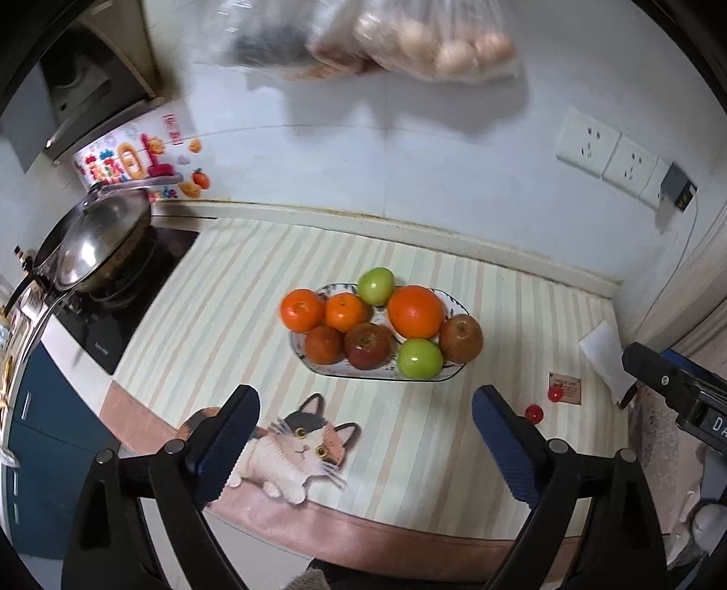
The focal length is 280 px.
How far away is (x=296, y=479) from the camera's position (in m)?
0.311

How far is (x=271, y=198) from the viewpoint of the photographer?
0.564 meters

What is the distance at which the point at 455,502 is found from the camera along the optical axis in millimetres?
284

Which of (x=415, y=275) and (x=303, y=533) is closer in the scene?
(x=303, y=533)

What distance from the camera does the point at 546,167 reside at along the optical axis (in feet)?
1.101

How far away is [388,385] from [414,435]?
0.267 ft

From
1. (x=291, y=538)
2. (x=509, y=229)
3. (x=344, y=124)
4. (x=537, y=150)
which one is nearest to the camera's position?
(x=291, y=538)

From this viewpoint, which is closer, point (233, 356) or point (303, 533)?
point (303, 533)

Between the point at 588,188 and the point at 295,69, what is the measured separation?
0.471 m

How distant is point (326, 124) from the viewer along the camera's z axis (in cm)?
39.5

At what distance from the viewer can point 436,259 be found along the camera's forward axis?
0.527 metres

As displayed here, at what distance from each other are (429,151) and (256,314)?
0.393 meters

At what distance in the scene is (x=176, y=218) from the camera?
2.148 ft

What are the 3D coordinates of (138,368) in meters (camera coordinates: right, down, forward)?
(-0.433, 0.136, 0.401)

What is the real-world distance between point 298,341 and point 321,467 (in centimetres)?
18.6

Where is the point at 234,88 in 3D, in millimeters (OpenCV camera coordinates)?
(-223, -362, 354)

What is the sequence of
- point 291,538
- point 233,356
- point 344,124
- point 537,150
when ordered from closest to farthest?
point 291,538
point 537,150
point 344,124
point 233,356

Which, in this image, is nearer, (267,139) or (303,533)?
(303,533)

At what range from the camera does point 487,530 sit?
25.3cm

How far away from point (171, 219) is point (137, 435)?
1.934ft

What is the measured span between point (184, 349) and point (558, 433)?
64.5cm

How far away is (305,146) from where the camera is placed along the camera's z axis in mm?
440

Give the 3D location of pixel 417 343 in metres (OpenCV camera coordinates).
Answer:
(0.069, 0.063, 0.356)
